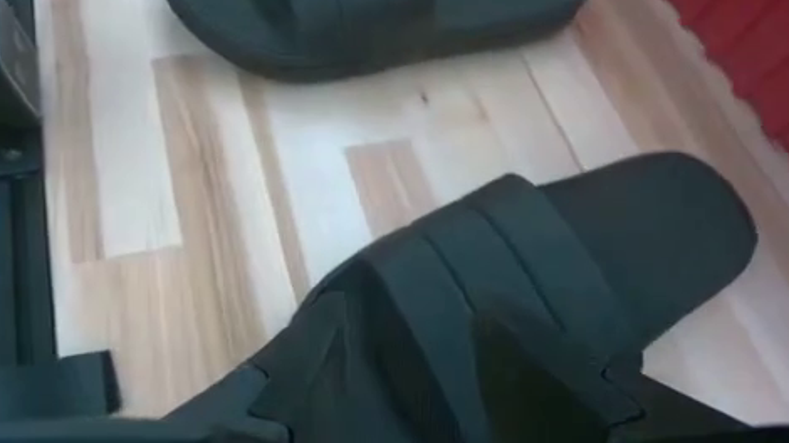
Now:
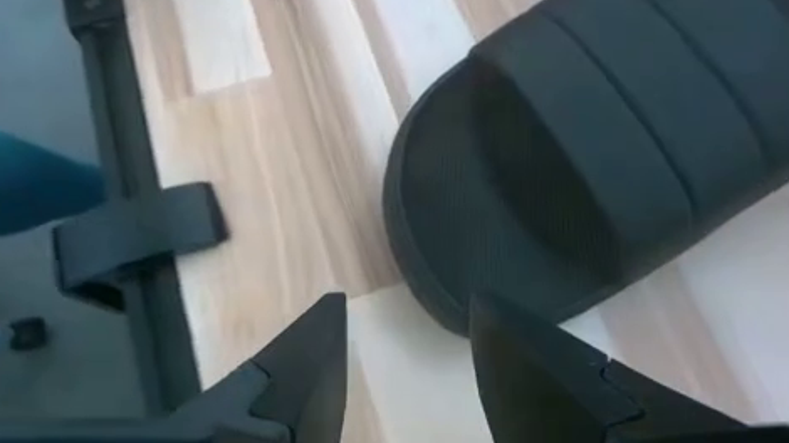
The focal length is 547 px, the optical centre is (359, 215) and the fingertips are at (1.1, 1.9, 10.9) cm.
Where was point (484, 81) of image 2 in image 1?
[369, 285]
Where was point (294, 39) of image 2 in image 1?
[207, 210]
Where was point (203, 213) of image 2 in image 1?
[98, 384]
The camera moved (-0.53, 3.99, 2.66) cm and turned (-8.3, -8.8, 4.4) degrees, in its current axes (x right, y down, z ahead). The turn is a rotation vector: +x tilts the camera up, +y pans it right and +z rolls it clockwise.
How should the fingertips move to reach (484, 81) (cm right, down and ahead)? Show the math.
Match in image 1: (369, 285)
Lens distortion: small
Corrected for the turn = (369, 285) rotated by (8.3, 8.8, -4.4) degrees = (456, 202)
Shift in y = 202 − 81 = 121 px
Pixels from centre = 202 − 215 = -13 px
Depth = (focal length × move down − pixels from centre × move ahead) / shift = (547 × 3.99 − (-13) × 2.66) / 121 = (2182.53 − (-34.58)) / 121 = 2217.11 / 121 = 18.3 cm
Right of the camera = (x − centre x) × depth / focal length = (484 − 359) × 18.3 / 547 = 4.2 cm
Down from the camera = (y − centre y) × depth / focal length = (81 − 215) × 18.3 / 547 = -4.5 cm
From the fingertips = (right, down, depth) − fingertips = (4.2, -4.5, 18.3) − (1.1, 1.9, 10.9) = (3.1, -6.4, 7.4) cm
Between the fingers? no
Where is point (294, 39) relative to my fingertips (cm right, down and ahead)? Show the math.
Match in image 1: (207, 210)
Lens distortion: small
Corrected for the turn = (207, 210) rotated by (8.3, 8.8, -4.4) degrees = (290, 140)
Shift in y = 140 − 39 = 101 px
Pixels from centre = 140 − 215 = -75 px
Depth = (focal length × move down − pixels from centre × move ahead) / shift = (547 × 3.99 − (-75) × 2.66) / 101 = (2182.53 − (-199.5)) / 101 = 2382.03 / 101 = 23.6 cm
Right of the camera = (x − centre x) × depth / focal length = (294 − 359) × 23.6 / 547 = -2.8 cm
Down from the camera = (y − centre y) × depth / focal length = (39 − 215) × 23.6 / 547 = -7.6 cm
From the fingertips = (right, down, depth) − fingertips = (-2.8, -7.6, 23.6) − (1.1, 1.9, 10.9) = (-3.9, -9.5, 12.7) cm
Between the fingers? no
